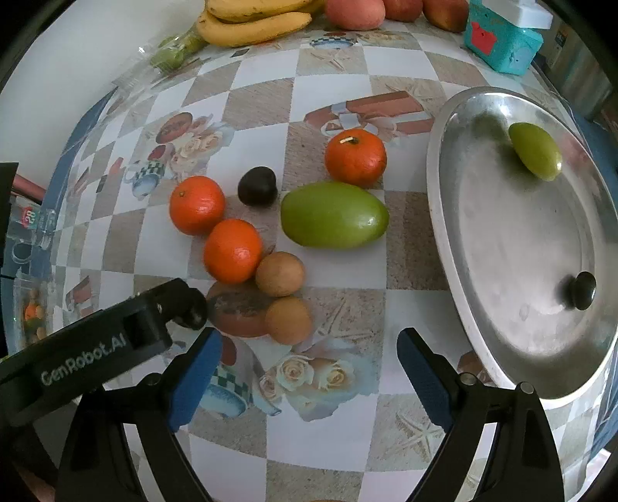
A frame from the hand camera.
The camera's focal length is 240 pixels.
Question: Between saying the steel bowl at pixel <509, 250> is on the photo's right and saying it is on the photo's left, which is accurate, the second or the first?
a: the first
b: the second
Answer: a

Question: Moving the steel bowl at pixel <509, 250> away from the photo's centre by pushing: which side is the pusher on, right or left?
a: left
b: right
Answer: a

